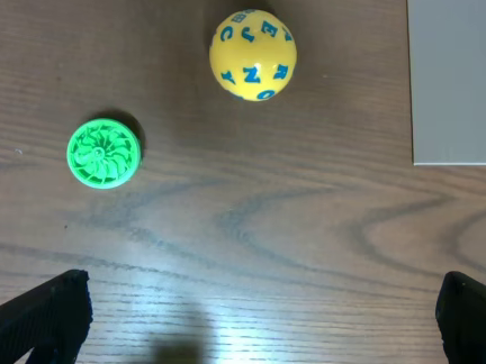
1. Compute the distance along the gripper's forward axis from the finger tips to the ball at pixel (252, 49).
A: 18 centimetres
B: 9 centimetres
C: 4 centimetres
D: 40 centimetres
A
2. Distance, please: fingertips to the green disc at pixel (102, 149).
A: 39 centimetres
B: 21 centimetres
B
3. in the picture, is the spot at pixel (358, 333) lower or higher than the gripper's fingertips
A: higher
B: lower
B
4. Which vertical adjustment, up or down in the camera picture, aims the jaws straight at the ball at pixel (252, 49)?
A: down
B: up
B
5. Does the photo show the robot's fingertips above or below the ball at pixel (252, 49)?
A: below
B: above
A
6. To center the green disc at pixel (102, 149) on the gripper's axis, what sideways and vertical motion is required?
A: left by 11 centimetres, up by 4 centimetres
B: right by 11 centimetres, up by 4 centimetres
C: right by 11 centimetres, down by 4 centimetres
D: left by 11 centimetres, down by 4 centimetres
D
